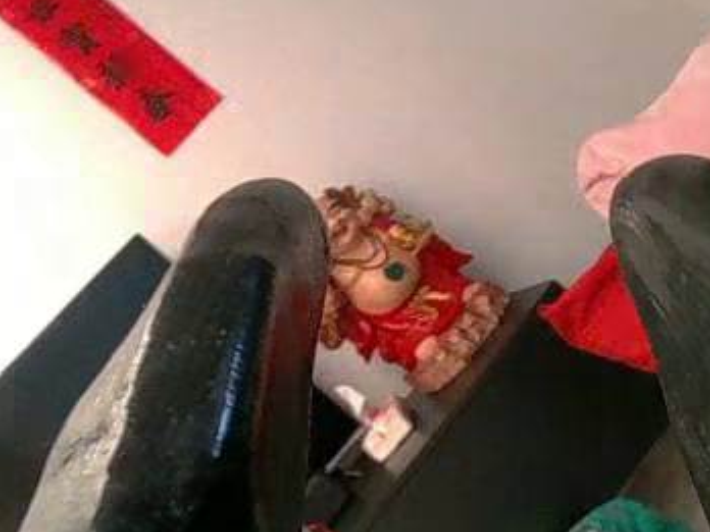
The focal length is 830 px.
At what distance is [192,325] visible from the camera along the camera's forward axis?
0.216 ft

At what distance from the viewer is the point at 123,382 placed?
0.216ft

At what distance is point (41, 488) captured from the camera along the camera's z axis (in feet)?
0.226

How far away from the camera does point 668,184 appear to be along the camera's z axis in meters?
0.082

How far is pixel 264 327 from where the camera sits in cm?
6.6

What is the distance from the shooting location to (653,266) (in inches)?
3.38

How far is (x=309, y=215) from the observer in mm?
95
